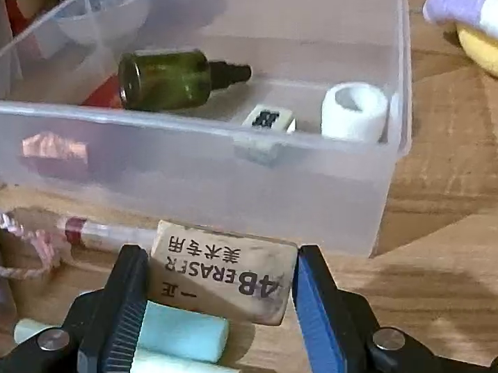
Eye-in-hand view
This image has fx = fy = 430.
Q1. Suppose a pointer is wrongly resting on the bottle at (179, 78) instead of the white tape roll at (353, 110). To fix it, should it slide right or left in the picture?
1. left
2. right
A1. 2

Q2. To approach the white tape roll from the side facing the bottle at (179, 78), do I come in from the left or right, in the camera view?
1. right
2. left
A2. 2

